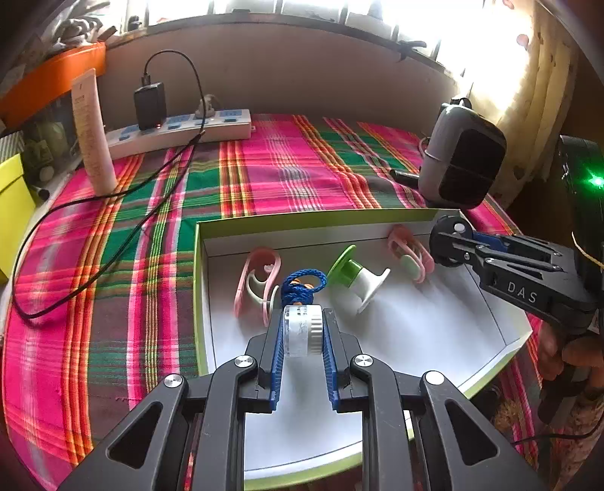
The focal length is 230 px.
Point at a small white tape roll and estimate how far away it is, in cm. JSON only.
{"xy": [302, 321], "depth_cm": 10.8}
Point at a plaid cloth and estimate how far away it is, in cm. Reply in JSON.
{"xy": [133, 346], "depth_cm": 11.1}
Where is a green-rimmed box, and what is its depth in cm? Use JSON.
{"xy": [443, 324], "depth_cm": 15.4}
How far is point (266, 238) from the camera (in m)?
0.161
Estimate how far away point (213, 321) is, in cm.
13.2
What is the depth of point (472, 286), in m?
0.183
